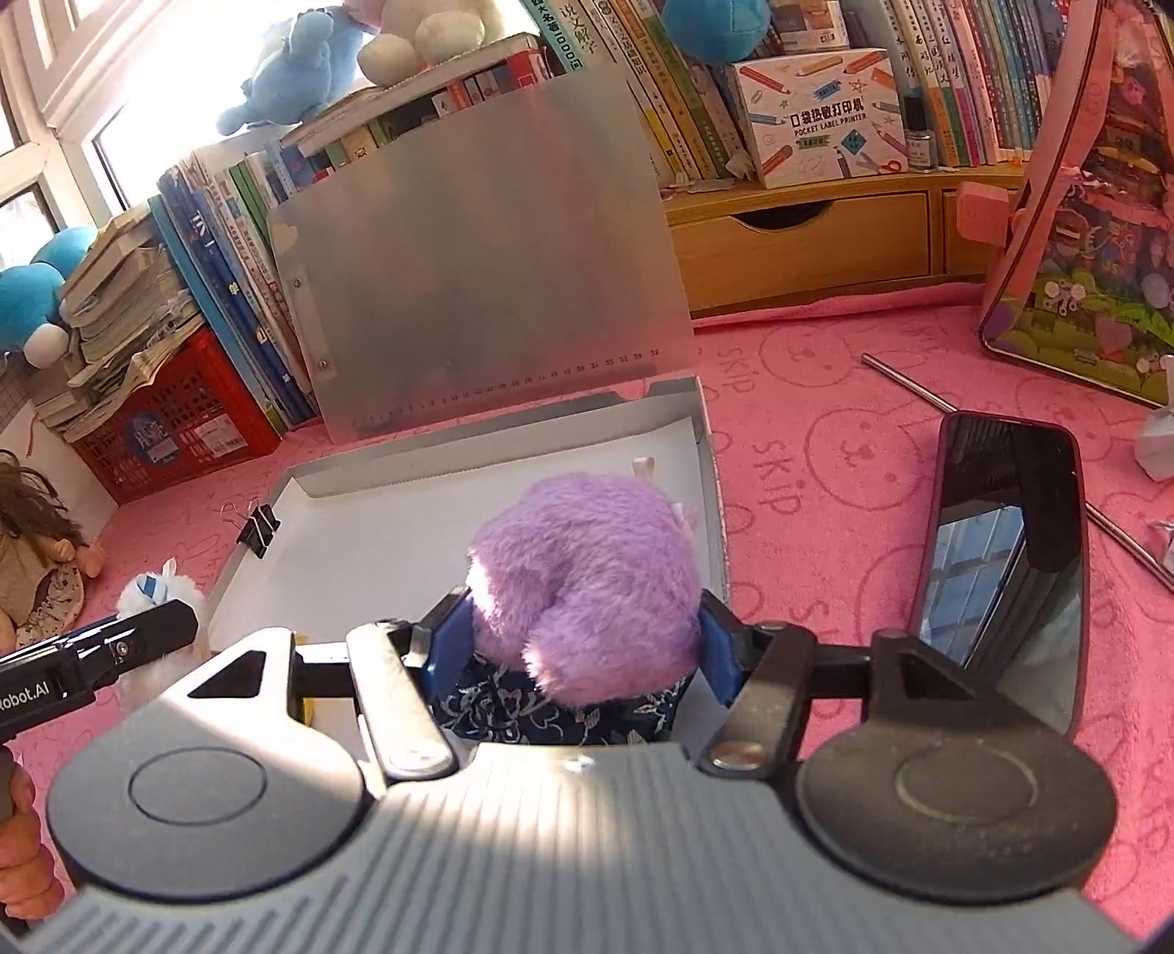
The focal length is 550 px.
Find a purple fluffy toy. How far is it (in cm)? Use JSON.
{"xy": [585, 584], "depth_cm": 12.1}
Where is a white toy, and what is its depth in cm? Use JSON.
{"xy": [148, 591], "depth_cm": 16.7}
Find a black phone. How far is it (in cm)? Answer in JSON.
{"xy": [1000, 601], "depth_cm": 15.9}
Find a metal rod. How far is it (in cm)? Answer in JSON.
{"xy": [894, 376], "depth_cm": 28.5}
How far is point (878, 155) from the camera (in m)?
0.303
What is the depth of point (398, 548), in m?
0.309
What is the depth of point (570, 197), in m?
0.336
